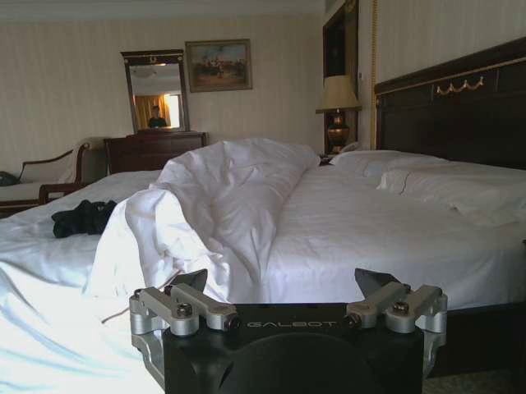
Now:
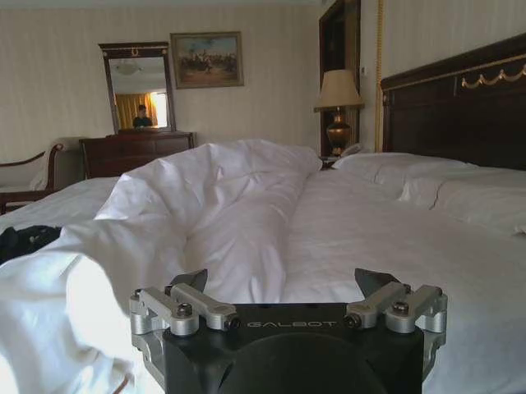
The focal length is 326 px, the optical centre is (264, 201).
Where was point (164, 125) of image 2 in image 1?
[177, 125]
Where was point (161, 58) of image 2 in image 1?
[177, 64]
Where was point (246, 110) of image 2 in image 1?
[255, 111]
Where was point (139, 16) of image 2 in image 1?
[157, 26]
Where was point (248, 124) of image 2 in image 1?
[256, 124]
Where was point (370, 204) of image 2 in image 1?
[353, 191]
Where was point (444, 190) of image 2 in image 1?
[410, 178]
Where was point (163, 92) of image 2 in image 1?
[176, 94]
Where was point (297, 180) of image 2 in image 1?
[293, 171]
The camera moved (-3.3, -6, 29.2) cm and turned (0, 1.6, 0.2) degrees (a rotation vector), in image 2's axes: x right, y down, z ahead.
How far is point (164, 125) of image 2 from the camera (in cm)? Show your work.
Match in image 1: (177, 125)
Lens distortion: small
With the camera's turn undone = (177, 125) rotated by (0, -1.6, -0.2) degrees = (167, 125)
Shift in x = 167 - 164 = 3 px, too small to triangulate
Estimated depth: about 374.5 cm
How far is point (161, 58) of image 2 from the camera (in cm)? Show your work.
Match in image 1: (177, 64)
Lens distortion: small
With the camera's turn undone = (177, 64) rotated by (0, -1.6, -0.2) degrees = (167, 63)
Shift in x = 167 - 161 = 6 px, too small to triangulate
Estimated depth: about 357.0 cm
